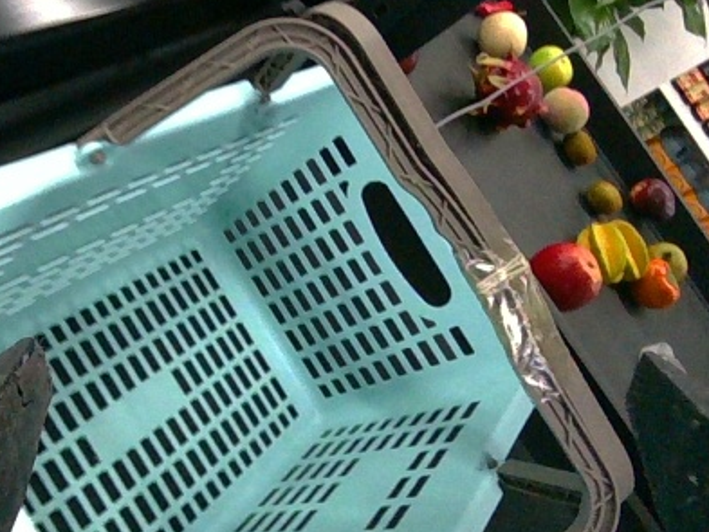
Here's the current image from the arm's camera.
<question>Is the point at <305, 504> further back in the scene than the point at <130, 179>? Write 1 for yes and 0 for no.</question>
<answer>1</answer>
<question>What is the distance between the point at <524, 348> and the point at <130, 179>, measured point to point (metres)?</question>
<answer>0.210 m</answer>
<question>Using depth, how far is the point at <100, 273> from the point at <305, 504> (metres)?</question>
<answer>0.219 m</answer>
